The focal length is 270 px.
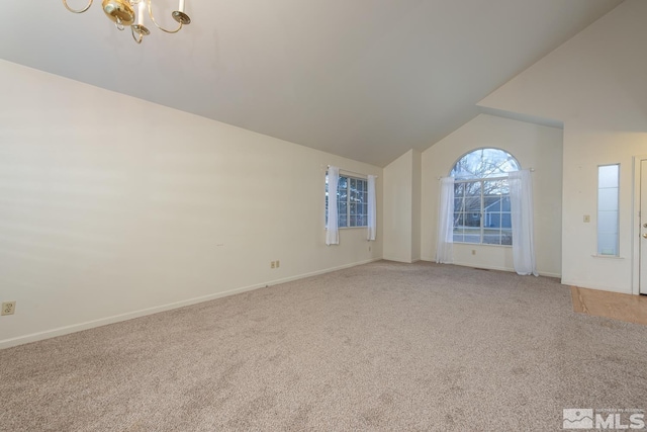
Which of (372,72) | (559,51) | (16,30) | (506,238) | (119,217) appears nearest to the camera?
(16,30)

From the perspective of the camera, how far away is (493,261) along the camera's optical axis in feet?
17.7

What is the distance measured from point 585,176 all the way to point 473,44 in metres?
2.68

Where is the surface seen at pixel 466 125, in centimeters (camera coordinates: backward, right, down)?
(-569, 306, -193)

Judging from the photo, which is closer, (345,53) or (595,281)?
(345,53)

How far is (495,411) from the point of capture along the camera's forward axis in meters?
1.49

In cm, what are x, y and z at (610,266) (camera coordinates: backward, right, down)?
(-384, 414, 73)

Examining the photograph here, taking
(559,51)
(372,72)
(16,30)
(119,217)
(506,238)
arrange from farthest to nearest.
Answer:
1. (506,238)
2. (559,51)
3. (372,72)
4. (119,217)
5. (16,30)

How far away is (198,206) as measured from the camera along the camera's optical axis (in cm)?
323

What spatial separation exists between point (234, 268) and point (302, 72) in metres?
2.60

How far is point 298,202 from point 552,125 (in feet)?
15.2

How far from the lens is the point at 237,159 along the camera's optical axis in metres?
3.60

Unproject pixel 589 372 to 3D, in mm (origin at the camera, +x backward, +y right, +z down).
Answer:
(-1849, 1853, 1090)

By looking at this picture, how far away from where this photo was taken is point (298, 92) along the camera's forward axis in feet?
10.9

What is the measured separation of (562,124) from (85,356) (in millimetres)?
6641

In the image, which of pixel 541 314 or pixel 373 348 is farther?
pixel 541 314

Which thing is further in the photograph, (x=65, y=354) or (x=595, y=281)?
(x=595, y=281)

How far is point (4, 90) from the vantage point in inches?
84.3

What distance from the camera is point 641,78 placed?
3.66 m

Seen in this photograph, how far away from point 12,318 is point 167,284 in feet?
3.75

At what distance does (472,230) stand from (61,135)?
659cm

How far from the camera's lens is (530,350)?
2156 millimetres

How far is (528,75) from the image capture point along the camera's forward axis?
442cm
